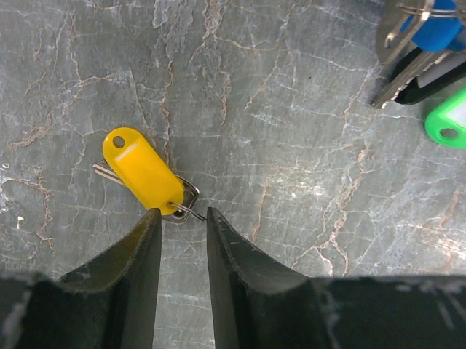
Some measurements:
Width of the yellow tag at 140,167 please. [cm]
1.9
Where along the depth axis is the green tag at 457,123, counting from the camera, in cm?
12.0
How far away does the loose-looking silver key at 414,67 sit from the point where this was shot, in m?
0.118
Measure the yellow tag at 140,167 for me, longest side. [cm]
4.6
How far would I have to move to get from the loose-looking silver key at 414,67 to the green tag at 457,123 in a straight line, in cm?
2.8
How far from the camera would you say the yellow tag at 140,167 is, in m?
0.139
